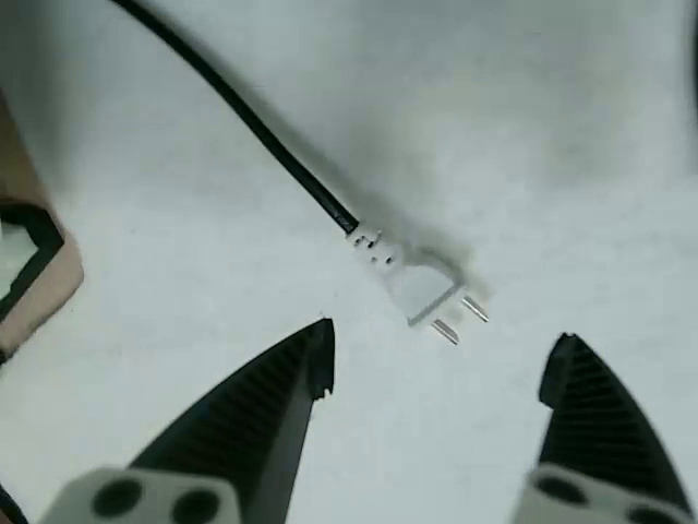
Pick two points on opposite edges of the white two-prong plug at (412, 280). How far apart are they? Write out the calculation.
True size ~ 2.0 cm
Endpoints: (392, 296), (439, 261)
Apparent size = sqrt((439 - 392)**2 + (296 - 261)**2) = 59 px
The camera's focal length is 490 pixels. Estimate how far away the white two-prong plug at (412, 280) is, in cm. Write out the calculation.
Distance from the camera = focal length * true size / apparent size = 490 * 2.0 / 59 = 16.6 cm
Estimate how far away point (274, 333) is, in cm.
17.8
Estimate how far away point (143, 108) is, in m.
0.14
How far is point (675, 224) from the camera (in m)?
0.16
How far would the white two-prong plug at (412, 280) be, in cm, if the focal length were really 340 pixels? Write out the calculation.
Distance from the camera = focal length * true size / apparent size = 340 * 2.0 / 59 = 11.5 cm
